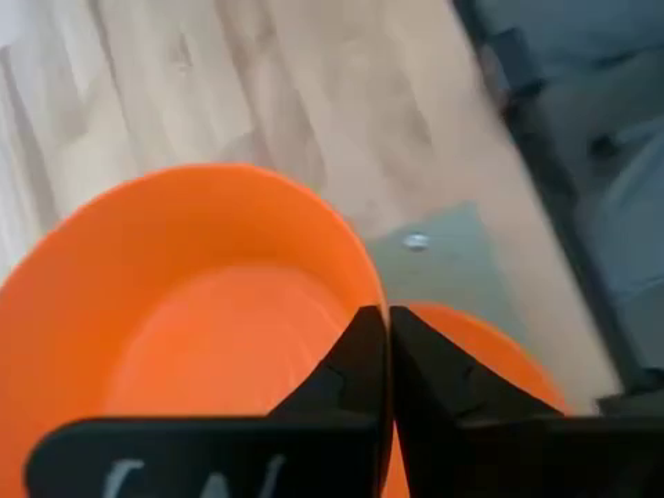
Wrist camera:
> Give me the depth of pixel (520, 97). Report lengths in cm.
31
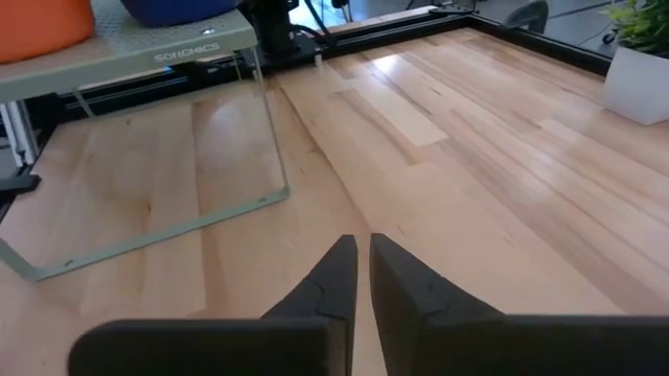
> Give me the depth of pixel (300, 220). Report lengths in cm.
30
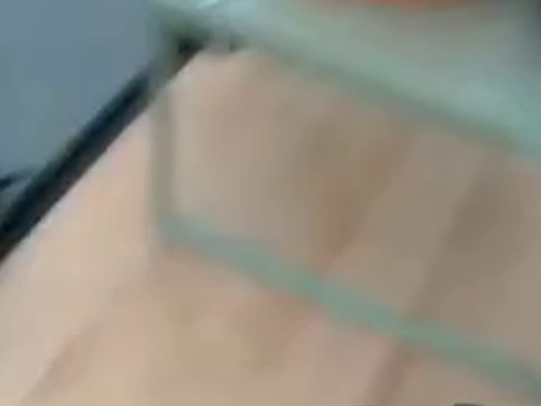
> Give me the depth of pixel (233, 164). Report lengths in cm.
50
